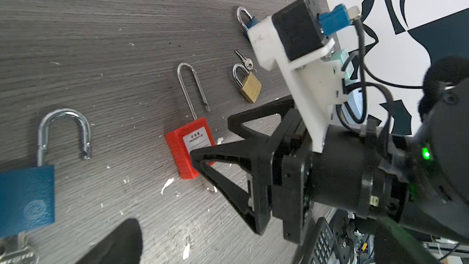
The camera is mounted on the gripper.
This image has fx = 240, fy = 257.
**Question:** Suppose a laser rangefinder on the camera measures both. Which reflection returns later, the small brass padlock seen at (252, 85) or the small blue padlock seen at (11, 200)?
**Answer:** the small brass padlock

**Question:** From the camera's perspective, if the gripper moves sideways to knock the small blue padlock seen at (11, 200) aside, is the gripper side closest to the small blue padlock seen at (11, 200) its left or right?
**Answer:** left

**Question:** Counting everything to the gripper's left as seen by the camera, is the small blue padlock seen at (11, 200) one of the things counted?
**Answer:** yes

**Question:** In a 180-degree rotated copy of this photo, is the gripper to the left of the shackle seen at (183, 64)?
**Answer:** yes

